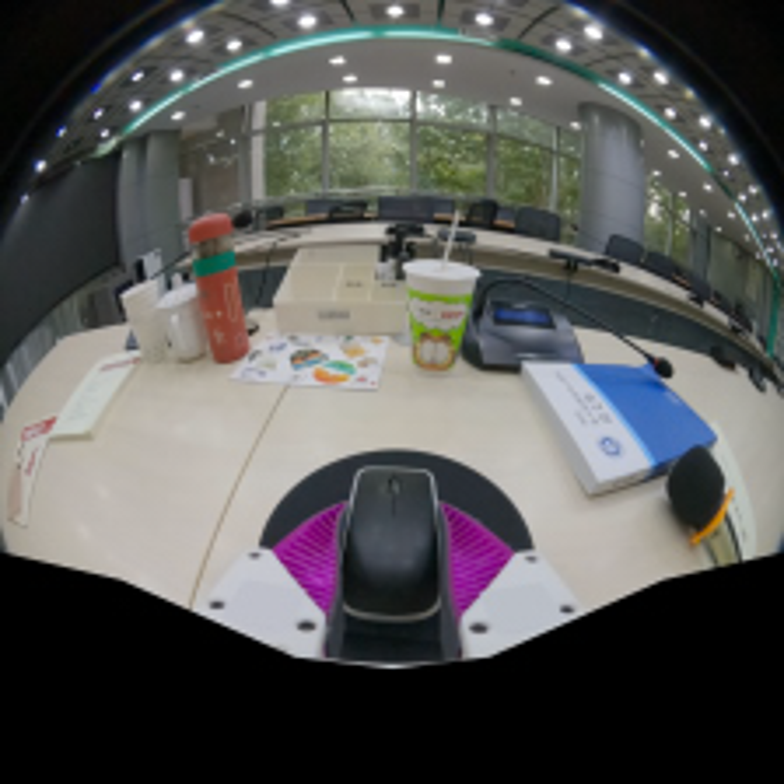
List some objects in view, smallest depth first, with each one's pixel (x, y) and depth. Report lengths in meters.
- blue and white book: [617, 428]; 0.274 m
- green and white paper cup: [439, 292]; 0.322 m
- red bottle: [211, 246]; 0.325 m
- white mug: [180, 313]; 0.366 m
- sticker sheet: [309, 362]; 0.420 m
- beige storage box: [337, 292]; 0.482 m
- black office chair: [624, 250]; 2.334 m
- black office chair: [481, 215]; 2.441 m
- black office chair: [348, 211]; 2.470 m
- black office chair: [530, 222]; 2.554 m

